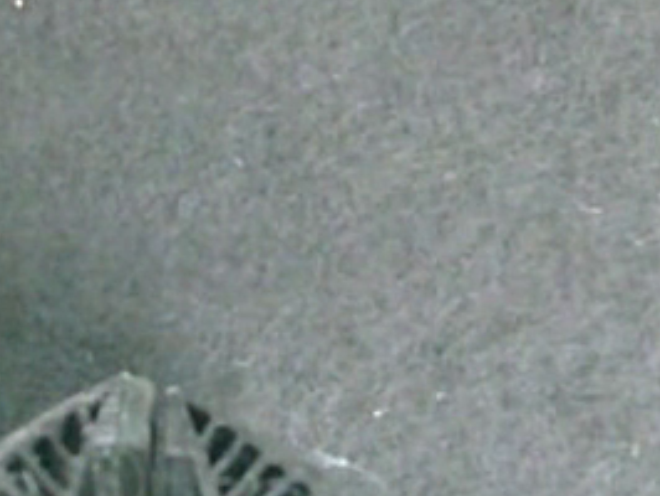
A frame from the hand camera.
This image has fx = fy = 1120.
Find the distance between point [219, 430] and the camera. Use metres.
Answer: Approximately 0.120 metres.
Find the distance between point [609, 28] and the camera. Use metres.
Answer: Approximately 0.149 metres.
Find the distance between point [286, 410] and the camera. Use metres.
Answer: Approximately 0.143 metres.
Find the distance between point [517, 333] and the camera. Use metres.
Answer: Approximately 0.145 metres.
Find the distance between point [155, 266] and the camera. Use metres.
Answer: Approximately 0.143 metres.
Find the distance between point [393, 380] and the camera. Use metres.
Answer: Approximately 0.144 metres.
